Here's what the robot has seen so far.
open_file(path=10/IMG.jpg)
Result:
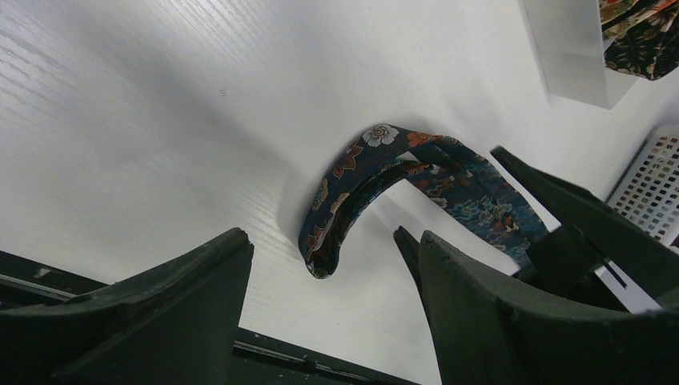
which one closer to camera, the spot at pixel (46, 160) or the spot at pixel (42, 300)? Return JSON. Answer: {"answer": "spot at pixel (46, 160)"}
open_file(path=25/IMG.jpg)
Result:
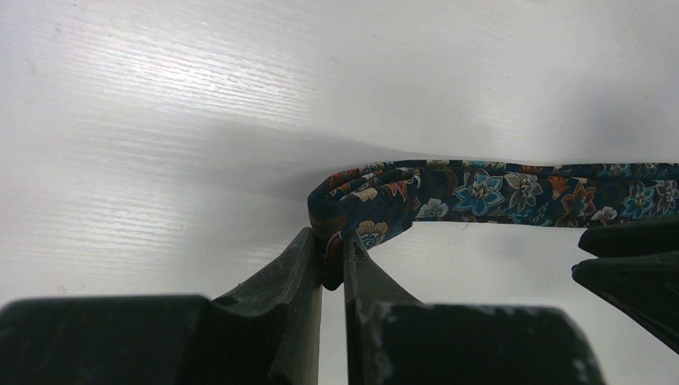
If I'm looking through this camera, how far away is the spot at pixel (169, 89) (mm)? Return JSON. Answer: {"answer_mm": 174}
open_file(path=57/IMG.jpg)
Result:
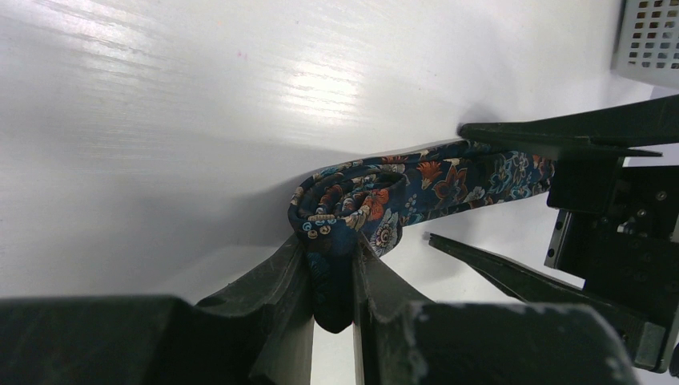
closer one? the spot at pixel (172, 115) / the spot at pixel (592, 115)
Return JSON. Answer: {"answer": "spot at pixel (172, 115)"}
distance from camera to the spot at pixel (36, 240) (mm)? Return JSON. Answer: {"answer_mm": 104}
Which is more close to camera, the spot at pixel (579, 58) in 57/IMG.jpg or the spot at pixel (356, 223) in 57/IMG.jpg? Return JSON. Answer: {"answer": "spot at pixel (356, 223) in 57/IMG.jpg"}
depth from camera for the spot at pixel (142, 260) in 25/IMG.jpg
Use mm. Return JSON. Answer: {"answer_mm": 186}
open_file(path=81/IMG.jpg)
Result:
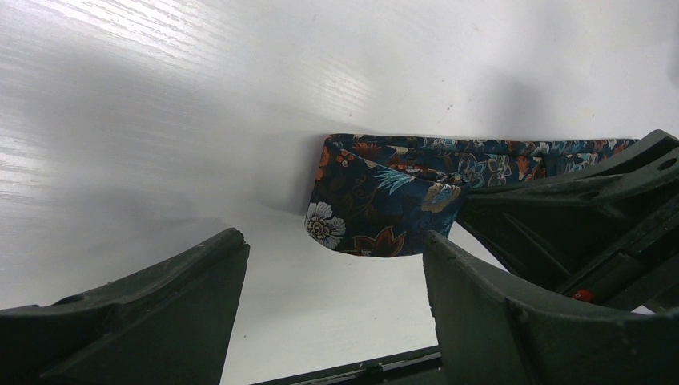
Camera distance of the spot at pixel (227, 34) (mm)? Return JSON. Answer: {"answer_mm": 143}
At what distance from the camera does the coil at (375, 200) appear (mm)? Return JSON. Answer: {"answer_mm": 154}
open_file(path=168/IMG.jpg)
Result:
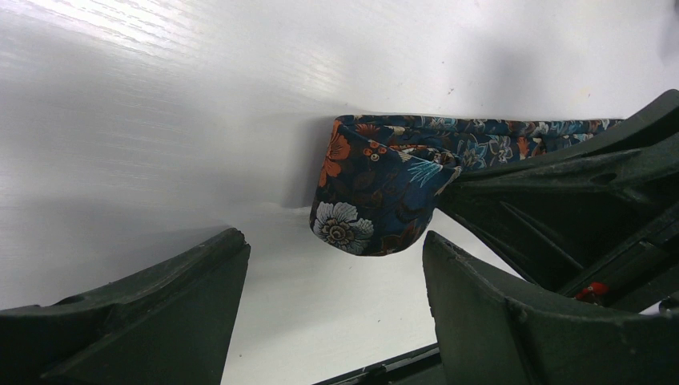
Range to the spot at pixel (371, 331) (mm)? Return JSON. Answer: {"answer_mm": 233}
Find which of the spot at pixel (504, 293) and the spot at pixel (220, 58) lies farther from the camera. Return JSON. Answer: {"answer": "spot at pixel (220, 58)"}
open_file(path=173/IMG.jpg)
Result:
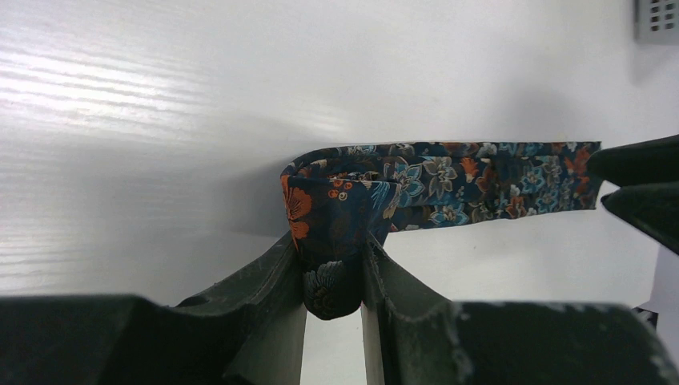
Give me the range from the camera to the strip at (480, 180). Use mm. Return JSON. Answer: {"answer_mm": 268}
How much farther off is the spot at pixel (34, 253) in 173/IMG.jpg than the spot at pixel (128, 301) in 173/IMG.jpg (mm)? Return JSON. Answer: {"answer_mm": 92}
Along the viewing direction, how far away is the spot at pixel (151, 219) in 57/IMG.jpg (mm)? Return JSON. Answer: {"answer_mm": 124}
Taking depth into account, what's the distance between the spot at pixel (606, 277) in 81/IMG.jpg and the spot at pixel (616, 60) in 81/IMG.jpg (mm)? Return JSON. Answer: {"answer_mm": 267}
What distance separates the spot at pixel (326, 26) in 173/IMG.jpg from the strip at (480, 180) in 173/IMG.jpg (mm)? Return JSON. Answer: {"answer_mm": 162}
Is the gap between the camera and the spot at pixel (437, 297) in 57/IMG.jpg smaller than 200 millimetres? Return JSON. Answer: {"answer": false}
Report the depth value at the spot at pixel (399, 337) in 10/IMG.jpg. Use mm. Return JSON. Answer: {"answer_mm": 430}
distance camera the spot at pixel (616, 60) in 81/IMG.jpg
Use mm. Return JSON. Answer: {"answer_mm": 333}
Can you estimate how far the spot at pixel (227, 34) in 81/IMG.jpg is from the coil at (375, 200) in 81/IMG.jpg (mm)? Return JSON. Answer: {"answer_mm": 94}
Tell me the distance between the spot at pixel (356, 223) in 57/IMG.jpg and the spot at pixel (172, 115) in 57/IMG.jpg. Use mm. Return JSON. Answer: {"answer_mm": 74}
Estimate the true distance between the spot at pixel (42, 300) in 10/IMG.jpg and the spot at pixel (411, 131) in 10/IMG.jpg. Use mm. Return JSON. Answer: {"answer_mm": 248}
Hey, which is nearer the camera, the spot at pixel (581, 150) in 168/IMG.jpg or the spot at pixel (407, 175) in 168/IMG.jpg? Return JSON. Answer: {"answer": "spot at pixel (407, 175) in 168/IMG.jpg"}
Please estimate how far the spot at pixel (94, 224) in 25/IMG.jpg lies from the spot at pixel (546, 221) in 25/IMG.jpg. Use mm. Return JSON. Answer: {"answer_mm": 289}
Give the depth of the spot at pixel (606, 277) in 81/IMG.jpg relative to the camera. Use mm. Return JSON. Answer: {"answer_mm": 176}
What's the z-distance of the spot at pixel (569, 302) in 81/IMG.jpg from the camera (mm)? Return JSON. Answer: {"answer_mm": 74}
